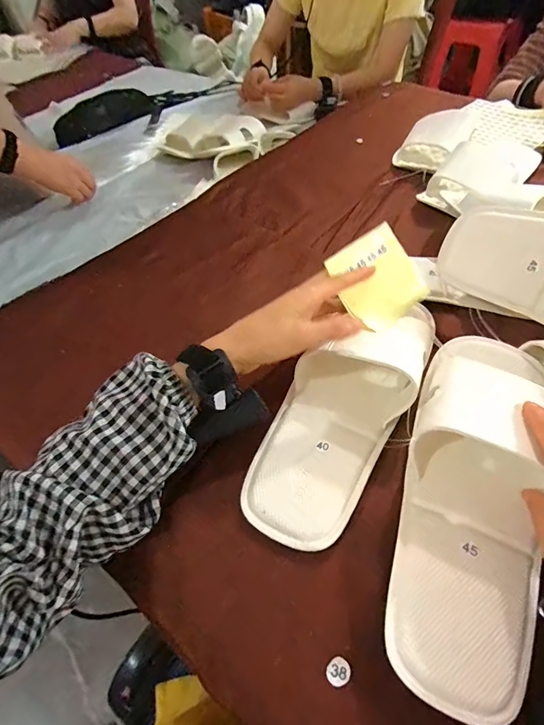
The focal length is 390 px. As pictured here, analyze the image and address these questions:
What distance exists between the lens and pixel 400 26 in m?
0.971

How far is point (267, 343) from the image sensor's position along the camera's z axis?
0.320 meters

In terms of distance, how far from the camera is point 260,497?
313mm

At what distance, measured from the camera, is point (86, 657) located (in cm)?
87.6

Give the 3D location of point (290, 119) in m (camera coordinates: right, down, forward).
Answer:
(0.047, -0.602, 0.965)

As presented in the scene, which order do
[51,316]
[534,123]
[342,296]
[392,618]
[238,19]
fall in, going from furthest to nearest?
1. [238,19]
2. [534,123]
3. [51,316]
4. [342,296]
5. [392,618]

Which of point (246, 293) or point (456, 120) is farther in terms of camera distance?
point (456, 120)

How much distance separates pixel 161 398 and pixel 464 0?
8.155ft

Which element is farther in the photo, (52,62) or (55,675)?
(52,62)

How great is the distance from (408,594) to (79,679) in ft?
3.143

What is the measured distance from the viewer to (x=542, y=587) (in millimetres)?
266

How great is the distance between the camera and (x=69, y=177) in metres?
0.750

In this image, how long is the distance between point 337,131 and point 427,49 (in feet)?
2.521

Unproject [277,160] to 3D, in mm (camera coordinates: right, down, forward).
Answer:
(9, -355, 685)

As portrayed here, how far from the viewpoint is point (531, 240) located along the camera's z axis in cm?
37.2

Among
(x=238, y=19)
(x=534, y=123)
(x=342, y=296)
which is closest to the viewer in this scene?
(x=342, y=296)

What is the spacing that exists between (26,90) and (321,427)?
1579mm

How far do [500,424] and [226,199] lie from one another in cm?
50.0

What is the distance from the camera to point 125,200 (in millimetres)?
821

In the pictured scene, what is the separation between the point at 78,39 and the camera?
56.73 inches

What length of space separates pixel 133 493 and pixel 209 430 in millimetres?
82

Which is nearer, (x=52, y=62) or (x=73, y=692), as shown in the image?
(x=73, y=692)

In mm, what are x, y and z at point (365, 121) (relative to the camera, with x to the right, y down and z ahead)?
(174, -450, 728)
